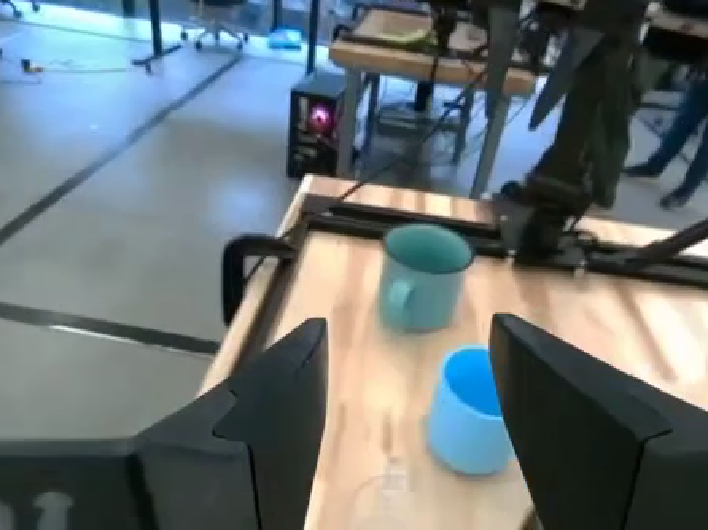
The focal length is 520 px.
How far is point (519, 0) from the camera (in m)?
0.283
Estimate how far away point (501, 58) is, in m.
0.290
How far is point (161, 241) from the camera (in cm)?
220.5
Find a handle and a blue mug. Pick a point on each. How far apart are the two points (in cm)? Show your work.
Handle: pixel (253, 244), depth ≈ 68.1 cm
Blue mug: pixel (430, 253), depth ≈ 64.1 cm
Gap across the image ≈ 22.8 cm
Depth gap = 68.1 - 64.1 = 4.0 cm
Total distance = √(gap across the image² + depth gap²) = √(22.8² + 4.0²) = 23.1 cm
